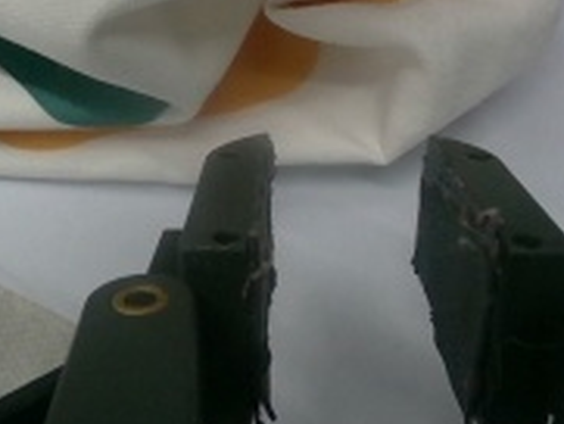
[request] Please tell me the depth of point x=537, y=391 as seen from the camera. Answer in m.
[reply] 0.081 m.
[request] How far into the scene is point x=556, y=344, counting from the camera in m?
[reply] 0.078 m.
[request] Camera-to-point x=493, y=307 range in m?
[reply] 0.079 m.
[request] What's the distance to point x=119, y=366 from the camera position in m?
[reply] 0.064 m.
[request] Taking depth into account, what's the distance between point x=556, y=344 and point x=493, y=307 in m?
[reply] 0.008 m.
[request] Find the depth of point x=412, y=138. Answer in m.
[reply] 0.157 m.
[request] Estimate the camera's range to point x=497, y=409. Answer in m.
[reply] 0.082 m.
